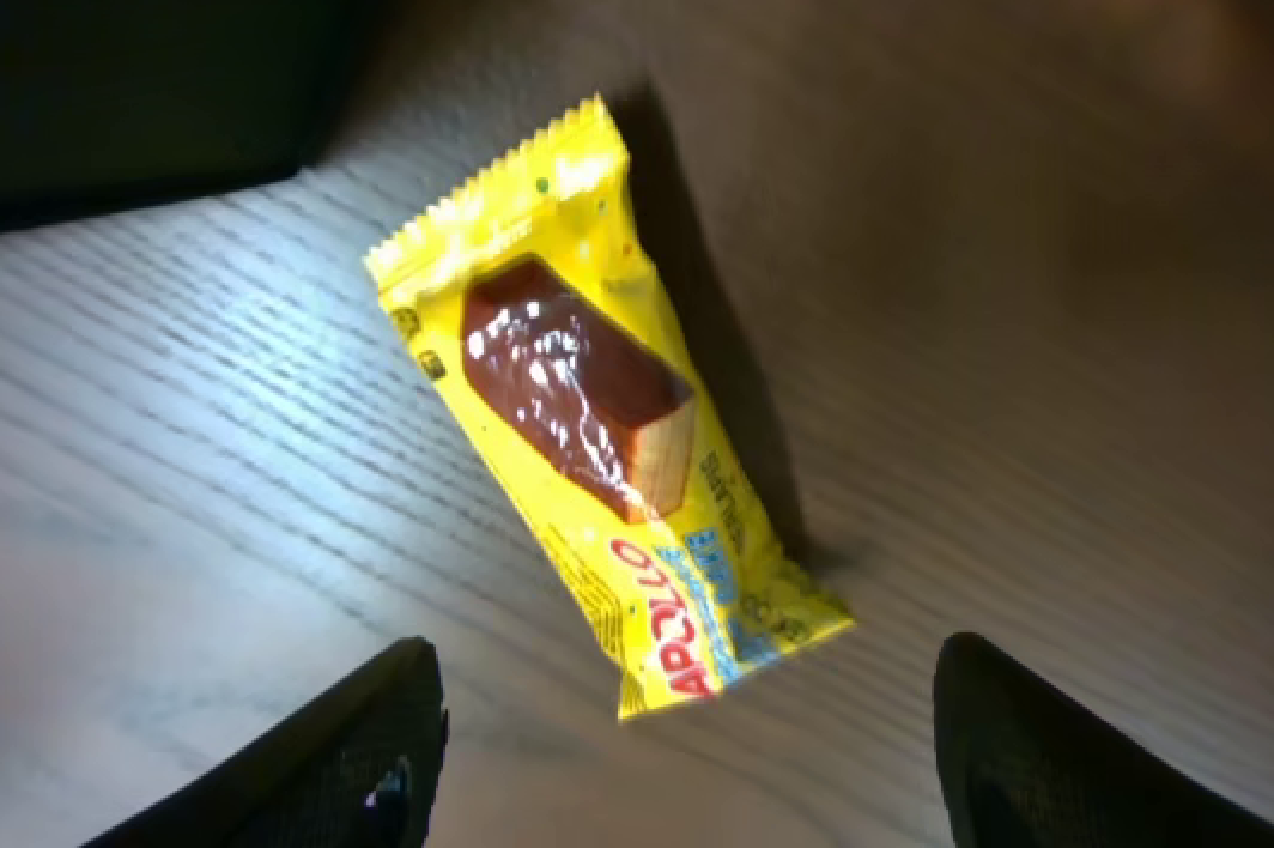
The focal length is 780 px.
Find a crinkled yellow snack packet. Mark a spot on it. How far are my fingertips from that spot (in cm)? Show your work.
Where the fingertips would meet: at (676, 698), depth ~ 9.5 cm
Crinkled yellow snack packet: at (528, 307), depth ~ 13.3 cm
Forward = object depth - fingertip depth = 13.3 - 9.5 = 3.8 cm
Right of the fingertips ~ -2.5 cm
Down from the fingertips ~ -5.3 cm
Total distance = sqrt(forward**2 + right**2 + down**2) = sqrt(3.8**2 + (-2.5)**2 + (-5.3)**2) = 7.0 cm
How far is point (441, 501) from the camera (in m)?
0.166
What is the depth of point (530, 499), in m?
0.148
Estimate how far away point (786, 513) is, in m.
0.166
